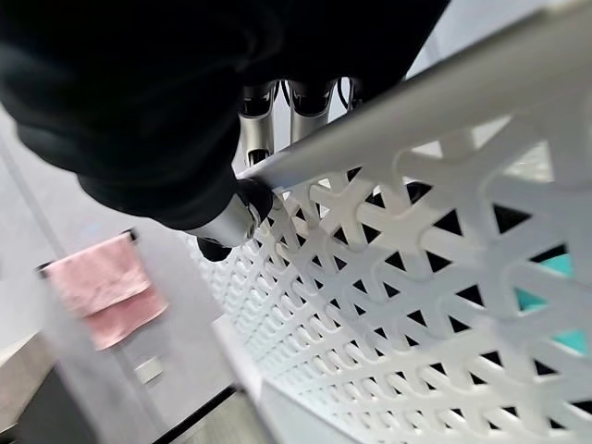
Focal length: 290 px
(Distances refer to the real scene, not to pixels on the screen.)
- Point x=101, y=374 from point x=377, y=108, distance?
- roughly 1414 millimetres
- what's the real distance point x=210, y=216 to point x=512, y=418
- I get 115 millimetres.
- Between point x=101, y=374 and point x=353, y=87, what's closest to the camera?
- Point x=353, y=87 is nearer.
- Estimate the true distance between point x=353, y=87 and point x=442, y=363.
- approx 90 millimetres
